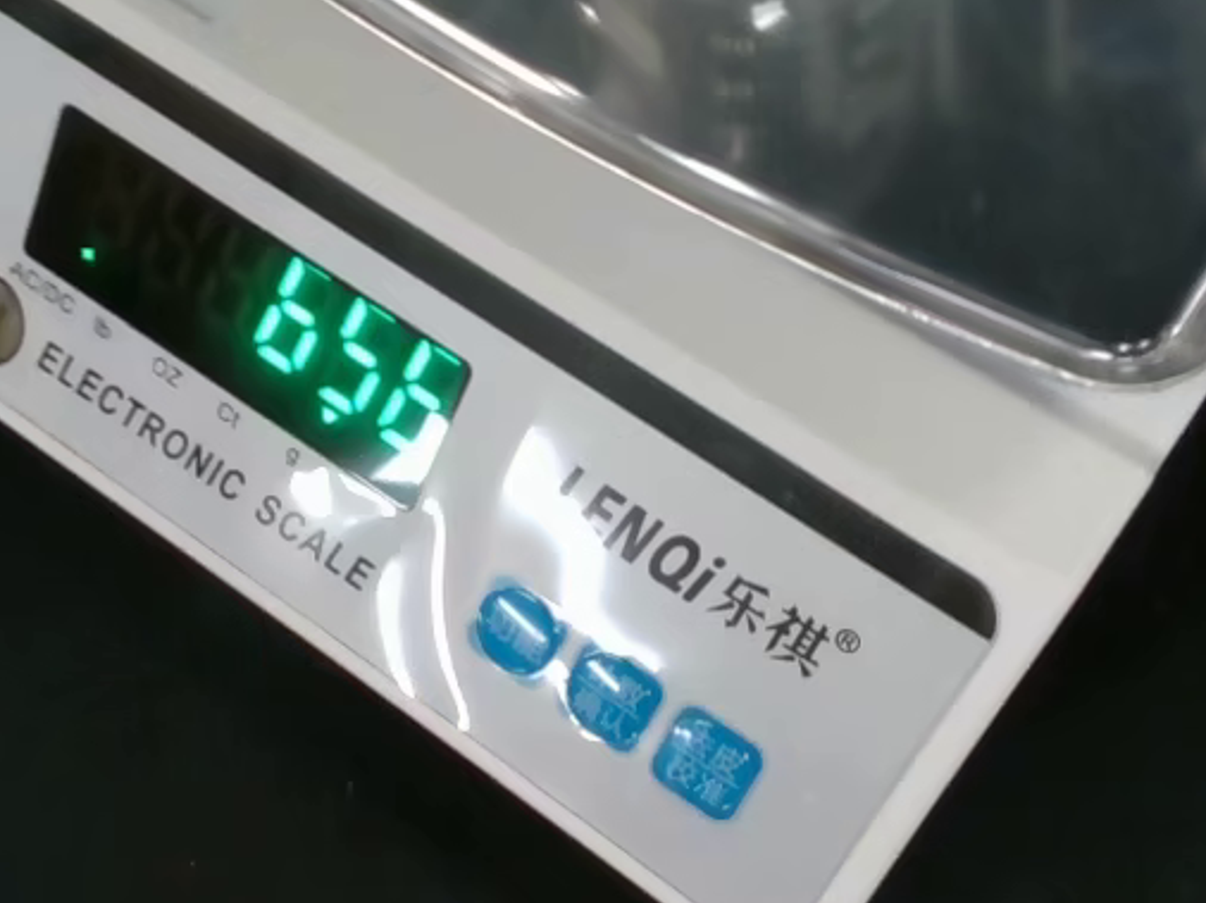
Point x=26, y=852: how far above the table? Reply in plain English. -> It's 0 mm up.
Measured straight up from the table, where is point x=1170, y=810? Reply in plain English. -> It's 0 mm up.
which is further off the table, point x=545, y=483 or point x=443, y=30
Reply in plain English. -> Point x=443, y=30 is higher.
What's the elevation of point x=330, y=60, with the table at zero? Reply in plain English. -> It's 57 mm up.
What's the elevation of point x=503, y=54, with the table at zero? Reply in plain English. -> Its height is 74 mm.
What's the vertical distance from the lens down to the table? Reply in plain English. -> It's 237 mm up.
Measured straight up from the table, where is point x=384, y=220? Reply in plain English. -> Its height is 51 mm.
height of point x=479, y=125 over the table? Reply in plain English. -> It's 57 mm up.
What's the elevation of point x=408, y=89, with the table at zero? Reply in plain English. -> Its height is 57 mm.
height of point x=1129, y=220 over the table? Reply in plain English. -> Its height is 72 mm.
